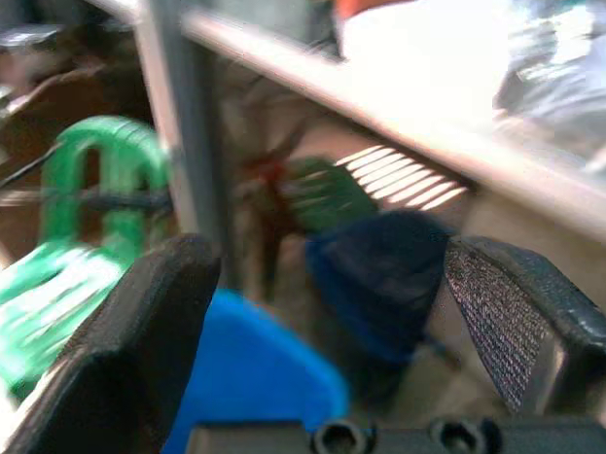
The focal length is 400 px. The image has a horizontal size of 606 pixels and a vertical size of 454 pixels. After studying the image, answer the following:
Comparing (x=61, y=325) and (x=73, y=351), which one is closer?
(x=73, y=351)

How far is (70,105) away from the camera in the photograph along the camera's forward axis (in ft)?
2.84

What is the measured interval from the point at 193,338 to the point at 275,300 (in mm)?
787

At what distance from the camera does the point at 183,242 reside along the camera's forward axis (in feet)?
0.29

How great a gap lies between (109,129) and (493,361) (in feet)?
2.50

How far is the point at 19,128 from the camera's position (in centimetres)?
83.5

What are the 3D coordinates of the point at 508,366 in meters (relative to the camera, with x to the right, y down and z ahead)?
(0.039, 0.026, 0.075)

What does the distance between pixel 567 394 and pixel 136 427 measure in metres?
0.07

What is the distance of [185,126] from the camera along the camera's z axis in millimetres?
638

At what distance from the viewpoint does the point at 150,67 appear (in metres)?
0.57

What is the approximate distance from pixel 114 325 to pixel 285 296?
0.78m

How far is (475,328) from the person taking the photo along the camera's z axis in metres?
0.09

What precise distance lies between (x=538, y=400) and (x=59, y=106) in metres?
1.02

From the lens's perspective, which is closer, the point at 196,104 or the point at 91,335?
the point at 91,335

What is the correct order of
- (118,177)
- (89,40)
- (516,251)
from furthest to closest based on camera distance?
1. (89,40)
2. (118,177)
3. (516,251)

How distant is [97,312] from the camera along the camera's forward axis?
0.07 metres

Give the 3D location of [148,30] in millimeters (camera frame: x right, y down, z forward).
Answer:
(-211, -267, 535)

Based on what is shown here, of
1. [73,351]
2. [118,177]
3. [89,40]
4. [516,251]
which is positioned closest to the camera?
[73,351]

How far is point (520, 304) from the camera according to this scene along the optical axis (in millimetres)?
71

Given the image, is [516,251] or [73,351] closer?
[73,351]

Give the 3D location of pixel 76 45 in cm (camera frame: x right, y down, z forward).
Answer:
(-52.7, -42.3, 91.4)

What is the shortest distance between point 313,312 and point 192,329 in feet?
2.42

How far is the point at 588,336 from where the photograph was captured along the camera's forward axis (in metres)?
0.06
